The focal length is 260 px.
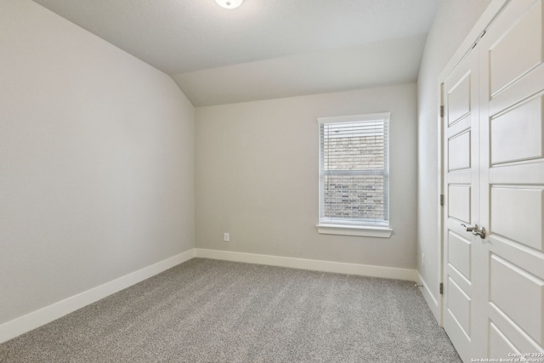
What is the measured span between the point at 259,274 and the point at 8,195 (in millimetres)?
2593

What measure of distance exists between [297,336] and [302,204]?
6.08 ft

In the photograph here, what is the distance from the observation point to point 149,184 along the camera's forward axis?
3.33m

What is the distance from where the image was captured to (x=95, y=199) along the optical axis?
2.65 meters

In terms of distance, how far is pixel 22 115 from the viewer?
209cm

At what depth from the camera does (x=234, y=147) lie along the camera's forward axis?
13.0 ft

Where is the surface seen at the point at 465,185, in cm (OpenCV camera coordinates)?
(127, 3, 169)

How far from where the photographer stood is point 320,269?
3.50m

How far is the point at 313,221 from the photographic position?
358 cm

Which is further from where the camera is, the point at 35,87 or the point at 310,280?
the point at 310,280

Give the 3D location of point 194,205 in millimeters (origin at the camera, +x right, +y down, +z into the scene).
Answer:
(-1262, 386, 4176)

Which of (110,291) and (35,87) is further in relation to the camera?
(110,291)

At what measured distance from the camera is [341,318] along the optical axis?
2.28m

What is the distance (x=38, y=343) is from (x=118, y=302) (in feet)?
2.26

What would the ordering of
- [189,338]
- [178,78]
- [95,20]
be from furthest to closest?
[178,78]
[95,20]
[189,338]

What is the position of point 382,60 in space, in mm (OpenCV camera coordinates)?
(1248, -1369, 2918)

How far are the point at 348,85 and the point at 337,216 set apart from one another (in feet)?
5.68

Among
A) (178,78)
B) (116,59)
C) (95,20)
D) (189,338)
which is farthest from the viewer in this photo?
(178,78)

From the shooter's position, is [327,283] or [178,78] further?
[178,78]

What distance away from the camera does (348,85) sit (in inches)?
130

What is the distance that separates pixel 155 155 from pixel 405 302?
338cm

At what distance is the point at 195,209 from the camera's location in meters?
4.19

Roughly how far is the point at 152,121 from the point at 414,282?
151 inches
